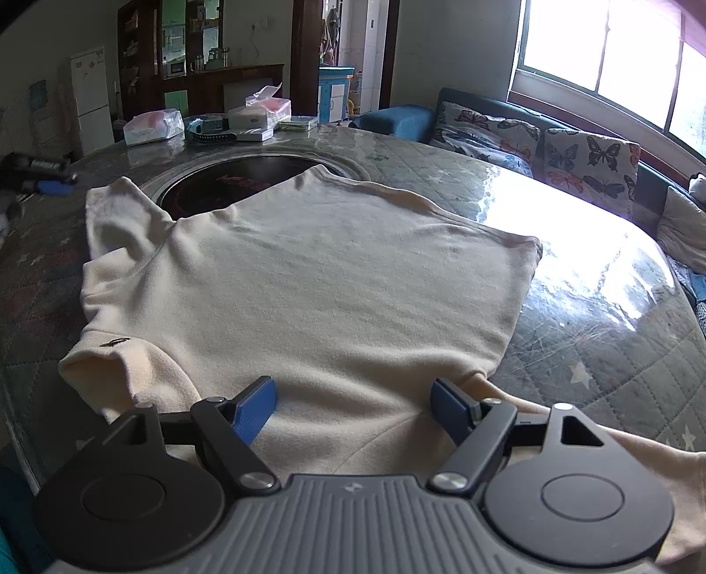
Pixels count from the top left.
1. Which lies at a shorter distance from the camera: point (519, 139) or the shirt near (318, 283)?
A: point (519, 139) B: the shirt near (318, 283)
B
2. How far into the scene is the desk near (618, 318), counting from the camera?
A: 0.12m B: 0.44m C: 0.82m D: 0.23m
D
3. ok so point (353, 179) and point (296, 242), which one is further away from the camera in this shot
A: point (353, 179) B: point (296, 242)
A
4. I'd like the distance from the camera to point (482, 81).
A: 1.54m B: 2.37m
A
